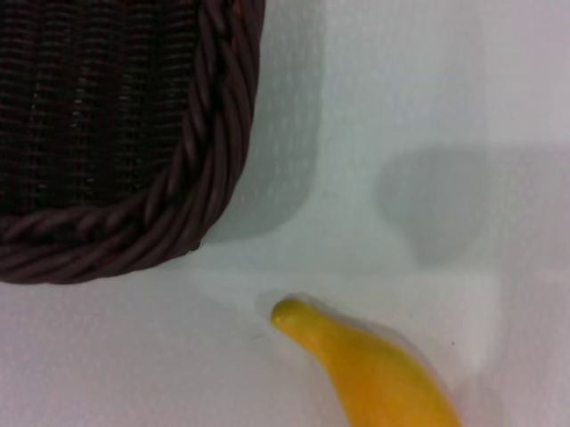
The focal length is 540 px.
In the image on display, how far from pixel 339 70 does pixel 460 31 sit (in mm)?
62

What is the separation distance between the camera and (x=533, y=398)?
224mm

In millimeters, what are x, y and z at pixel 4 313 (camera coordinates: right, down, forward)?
(-128, 44, 243)

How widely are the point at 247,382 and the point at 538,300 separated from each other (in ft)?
0.42

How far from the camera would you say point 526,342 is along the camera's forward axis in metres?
0.23

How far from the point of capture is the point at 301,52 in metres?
0.27

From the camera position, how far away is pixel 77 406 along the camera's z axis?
23.3 cm

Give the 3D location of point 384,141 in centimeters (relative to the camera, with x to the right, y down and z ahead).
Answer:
(4.3, -3.4, 25.1)

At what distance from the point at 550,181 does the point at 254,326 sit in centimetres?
14.8

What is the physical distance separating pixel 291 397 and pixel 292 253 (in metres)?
0.06

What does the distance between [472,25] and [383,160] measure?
84mm

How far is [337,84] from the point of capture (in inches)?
10.23

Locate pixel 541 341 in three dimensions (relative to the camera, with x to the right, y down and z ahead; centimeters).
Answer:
(10.5, 5.3, 22.9)

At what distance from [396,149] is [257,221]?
0.238 ft

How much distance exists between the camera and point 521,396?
22.5cm

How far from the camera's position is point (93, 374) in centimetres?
23.5

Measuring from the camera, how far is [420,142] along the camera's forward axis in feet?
0.82

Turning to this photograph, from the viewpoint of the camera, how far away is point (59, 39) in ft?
0.81
